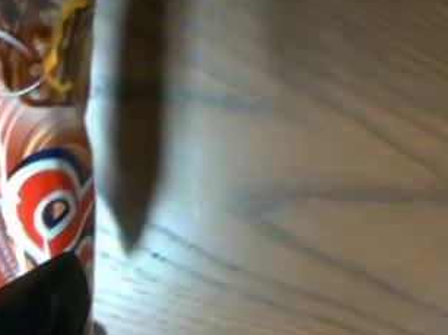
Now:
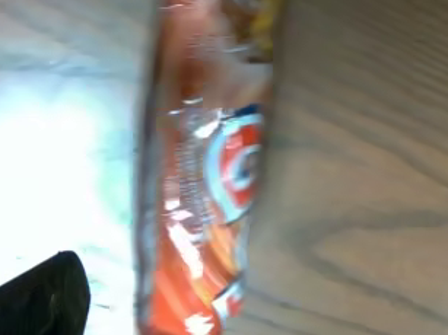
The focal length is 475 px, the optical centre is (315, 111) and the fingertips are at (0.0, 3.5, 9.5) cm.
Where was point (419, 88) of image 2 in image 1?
[392, 53]
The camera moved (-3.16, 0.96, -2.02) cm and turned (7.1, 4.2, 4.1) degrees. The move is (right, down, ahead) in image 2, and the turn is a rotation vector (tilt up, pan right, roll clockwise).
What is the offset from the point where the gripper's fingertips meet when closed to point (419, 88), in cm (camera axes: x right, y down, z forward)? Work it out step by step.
In image 1: (392, 53)
Lens distortion: small
With the camera's turn undone = (392, 53) rotated by (-7.1, -4.2, -4.1) degrees = (354, 108)
Shift in x = 354 - 419 = -65 px
Pixels from centre = 354 - 315 = 39 px
Depth = (focal length · move right - pixels from centre · move ahead) / shift = (475 · (-3.16) - 39 · (-2.02)) / (-65) = (-1501 - (-78.78)) / (-65) = -1422.22 / (-65) = 21.9 cm
Right of the camera = (x - centre x) · depth / focal length = (419 - 315) · 21.9 / 475 = 4.8 cm
Down from the camera = (y - centre y) · depth / focal length = (88 - 111) · 21.9 / 475 = -1.1 cm
Offset = (right, down, depth) - fingertips = (4.8, -1.1, 21.9) - (0.0, 3.5, 9.5) = (4.8, -4.6, 12.4) cm
Between the fingers? no
